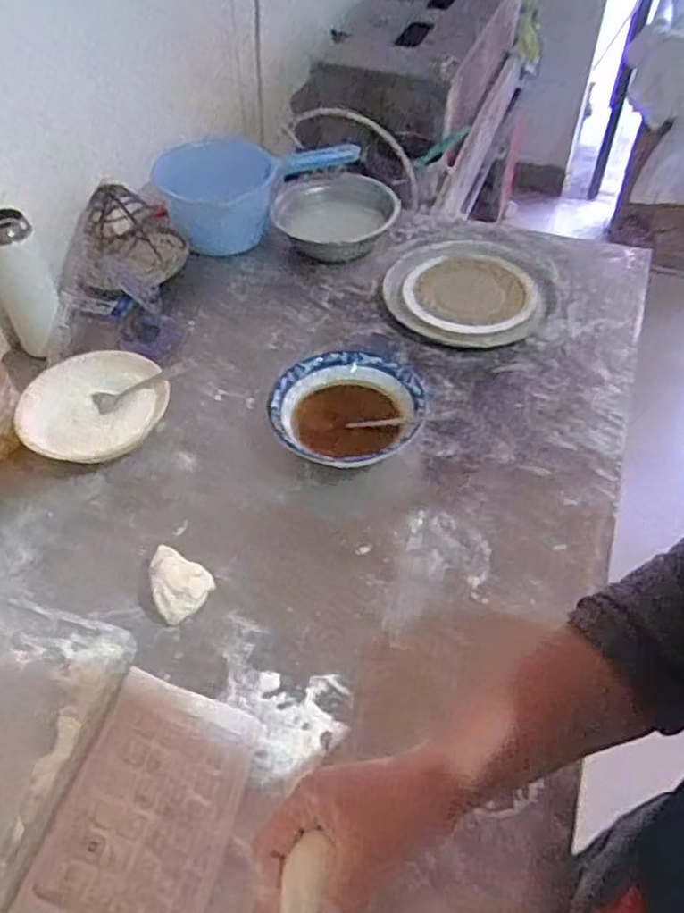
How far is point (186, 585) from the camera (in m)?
0.63
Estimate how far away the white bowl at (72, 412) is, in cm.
78.9
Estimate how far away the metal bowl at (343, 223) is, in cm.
108.7
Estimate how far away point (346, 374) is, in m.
0.75
